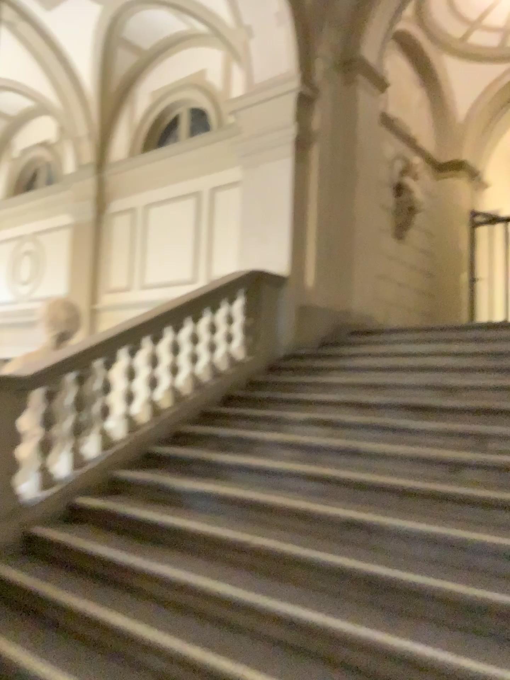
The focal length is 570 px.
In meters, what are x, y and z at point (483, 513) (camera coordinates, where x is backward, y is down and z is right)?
(-2.82, 0.86, 1.12)

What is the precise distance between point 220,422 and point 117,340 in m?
1.08

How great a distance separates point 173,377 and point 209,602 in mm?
2501

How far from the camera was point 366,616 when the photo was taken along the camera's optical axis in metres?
2.36

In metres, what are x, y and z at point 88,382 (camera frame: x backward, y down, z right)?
(-4.24, 0.33, -1.24)

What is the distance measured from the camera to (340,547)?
112 inches

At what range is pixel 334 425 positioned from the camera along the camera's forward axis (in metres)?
4.26

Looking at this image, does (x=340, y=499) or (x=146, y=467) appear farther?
(x=146, y=467)

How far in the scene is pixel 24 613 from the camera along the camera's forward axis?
3018 mm

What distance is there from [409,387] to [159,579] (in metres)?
2.47

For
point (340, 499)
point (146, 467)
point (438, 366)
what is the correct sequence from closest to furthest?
point (340, 499) < point (146, 467) < point (438, 366)

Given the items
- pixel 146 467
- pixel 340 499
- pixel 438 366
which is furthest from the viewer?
pixel 438 366

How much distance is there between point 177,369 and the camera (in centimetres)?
499

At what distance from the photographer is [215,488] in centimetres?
357

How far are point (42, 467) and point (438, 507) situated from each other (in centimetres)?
256

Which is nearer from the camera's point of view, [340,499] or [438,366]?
[340,499]

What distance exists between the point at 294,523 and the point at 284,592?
58 centimetres

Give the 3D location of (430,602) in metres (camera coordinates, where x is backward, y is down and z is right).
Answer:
(-2.41, 1.11, 0.73)

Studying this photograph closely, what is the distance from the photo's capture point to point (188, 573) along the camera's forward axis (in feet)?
9.30

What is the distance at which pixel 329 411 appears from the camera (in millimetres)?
4414

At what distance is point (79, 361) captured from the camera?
4195mm

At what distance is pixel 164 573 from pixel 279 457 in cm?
123
